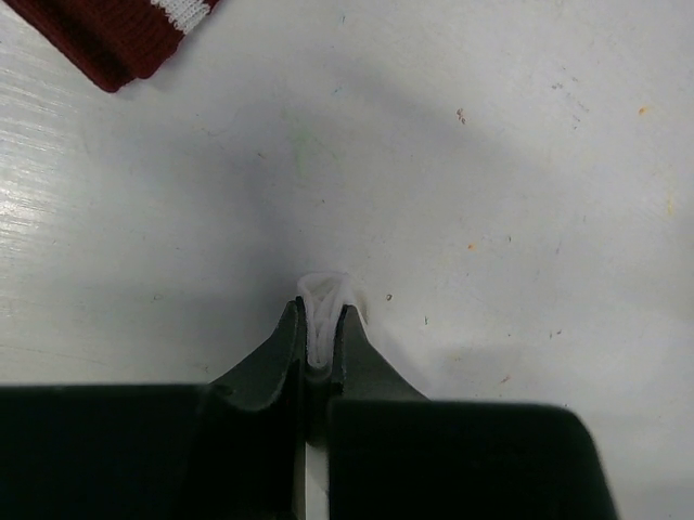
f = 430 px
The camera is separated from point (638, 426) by 0.334 m.
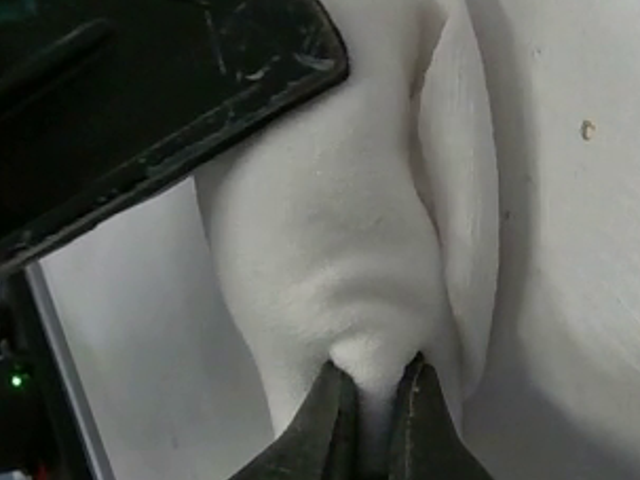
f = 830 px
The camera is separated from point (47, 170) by 0.141 m.
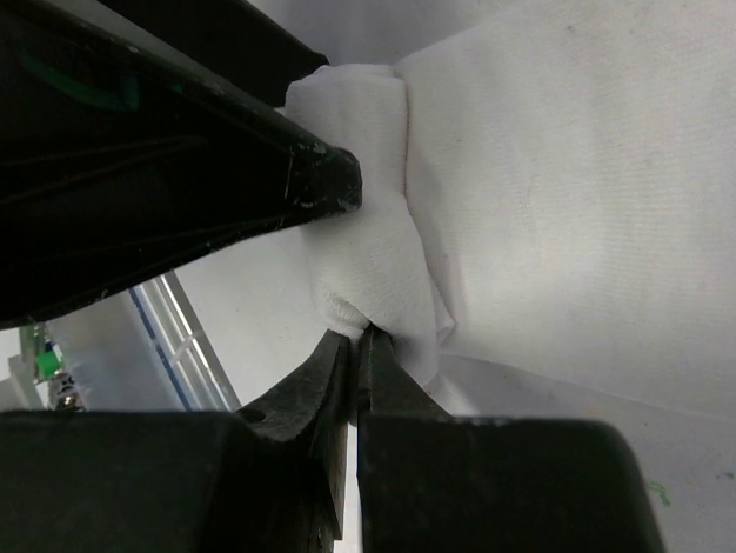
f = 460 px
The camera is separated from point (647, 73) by 0.089 m.
